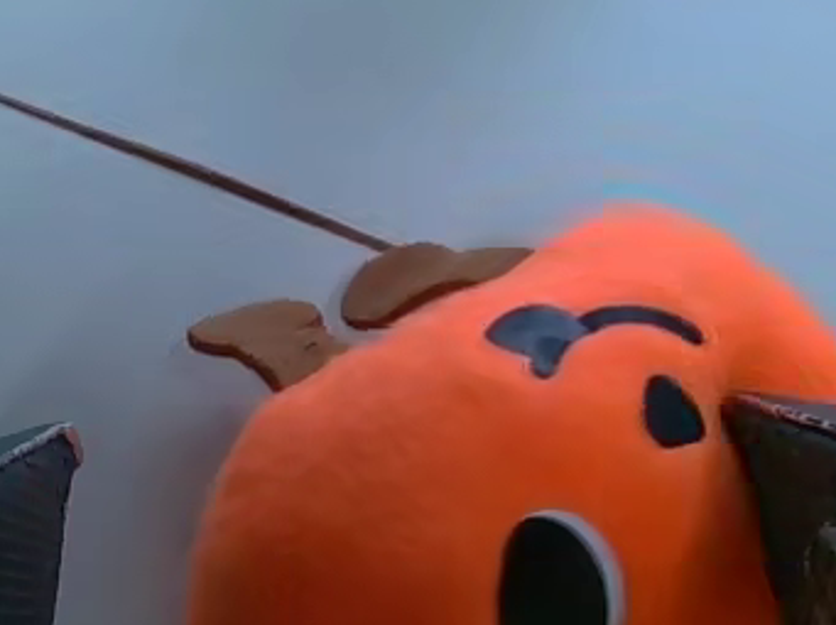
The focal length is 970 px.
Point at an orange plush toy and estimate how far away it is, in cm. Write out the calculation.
Position in the image: (486, 537)
Edges: (196, 543), (762, 564)
Size in the image = √((762 − 196)² + (564 − 543)²) = 566 px
True size ≈ 5.5 cm
Depth = focal length × true size ÷ size in the image = 970 × 5.5 ÷ 566 = 9.4 cm
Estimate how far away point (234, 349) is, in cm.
12.7
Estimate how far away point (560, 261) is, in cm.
11.7
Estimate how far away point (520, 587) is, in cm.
8.9
